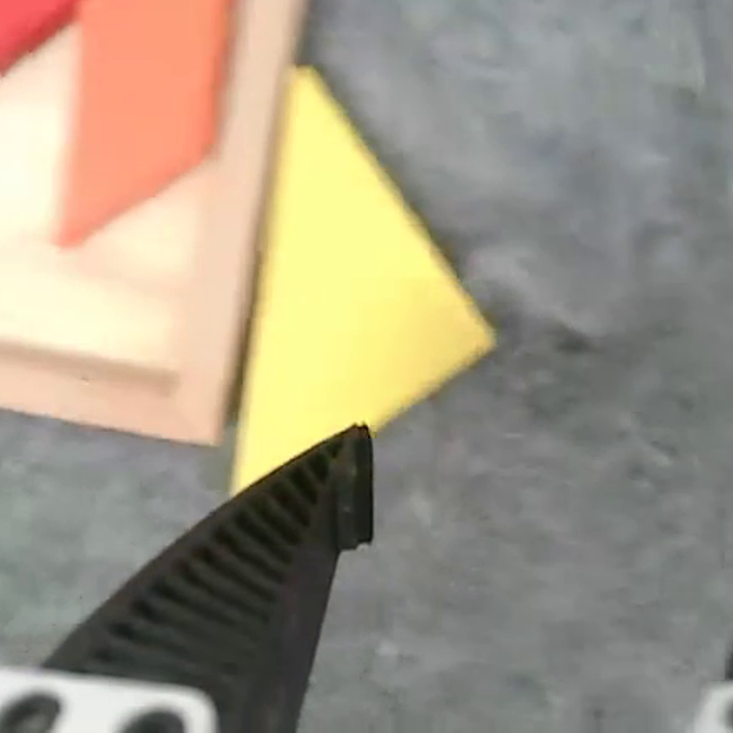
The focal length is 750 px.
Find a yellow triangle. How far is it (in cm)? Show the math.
Position in the image: (367, 322)
Endpoints: (260, 278), (475, 309)
Apparent size = √((475 − 260)² + (309 − 278)²) = 217 px
Actual size ≈ 4.5 cm
Depth = focal length × actual size / apparent size = 750 × 4.5 / 217 = 15.6 cm
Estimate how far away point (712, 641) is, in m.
0.189
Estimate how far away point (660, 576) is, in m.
0.184
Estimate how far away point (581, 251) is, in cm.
17.0
